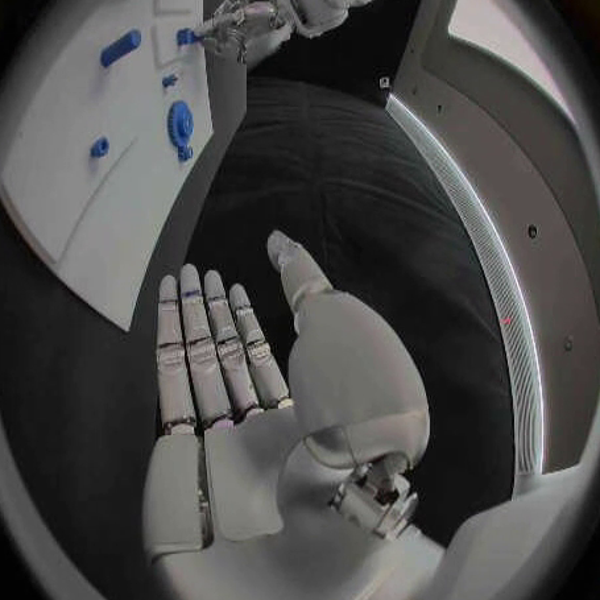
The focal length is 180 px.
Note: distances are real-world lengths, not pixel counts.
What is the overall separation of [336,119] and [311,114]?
22.6cm

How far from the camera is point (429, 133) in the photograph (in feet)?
3.93

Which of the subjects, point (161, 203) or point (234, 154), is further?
point (234, 154)

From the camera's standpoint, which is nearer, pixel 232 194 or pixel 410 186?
pixel 232 194

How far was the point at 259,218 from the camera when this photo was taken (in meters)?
0.75

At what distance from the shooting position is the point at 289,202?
0.80 meters

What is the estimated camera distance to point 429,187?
1066 mm

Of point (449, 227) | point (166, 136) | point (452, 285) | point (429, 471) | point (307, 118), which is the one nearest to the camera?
point (166, 136)

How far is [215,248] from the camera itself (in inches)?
26.50

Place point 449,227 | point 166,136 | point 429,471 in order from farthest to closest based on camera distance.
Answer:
point 449,227 > point 429,471 > point 166,136

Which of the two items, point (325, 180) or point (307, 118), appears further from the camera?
point (307, 118)

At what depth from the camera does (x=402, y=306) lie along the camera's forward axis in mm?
686

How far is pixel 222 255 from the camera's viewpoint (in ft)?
2.19

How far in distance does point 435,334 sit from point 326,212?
0.69 m

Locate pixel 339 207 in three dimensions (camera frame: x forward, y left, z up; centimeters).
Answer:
(82.5, -19.8, 36.9)

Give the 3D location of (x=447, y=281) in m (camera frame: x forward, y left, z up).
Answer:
(0.771, -0.809, 0.083)

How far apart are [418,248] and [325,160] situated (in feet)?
2.26

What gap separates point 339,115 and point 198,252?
1.60 meters

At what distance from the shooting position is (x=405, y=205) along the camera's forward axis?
36.36 inches

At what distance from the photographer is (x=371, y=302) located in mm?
665

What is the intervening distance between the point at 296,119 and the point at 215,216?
1.03 meters

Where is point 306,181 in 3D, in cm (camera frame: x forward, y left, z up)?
(86.5, -3.8, 50.8)

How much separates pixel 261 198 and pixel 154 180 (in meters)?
0.67
